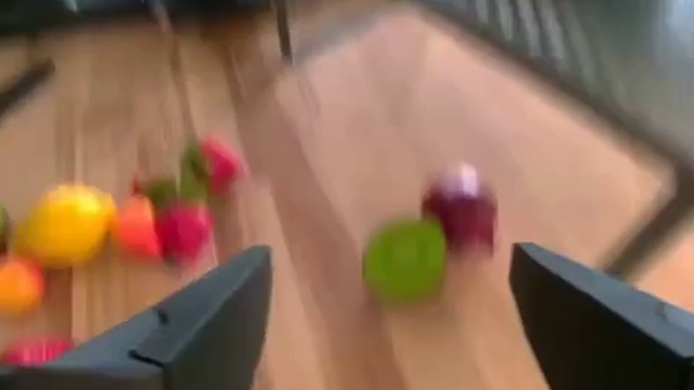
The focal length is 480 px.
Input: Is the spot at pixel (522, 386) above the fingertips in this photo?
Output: no
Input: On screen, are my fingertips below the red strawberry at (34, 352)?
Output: no
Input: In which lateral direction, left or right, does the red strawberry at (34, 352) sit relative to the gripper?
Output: left
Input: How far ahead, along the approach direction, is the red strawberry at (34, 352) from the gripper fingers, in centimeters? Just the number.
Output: 9.7
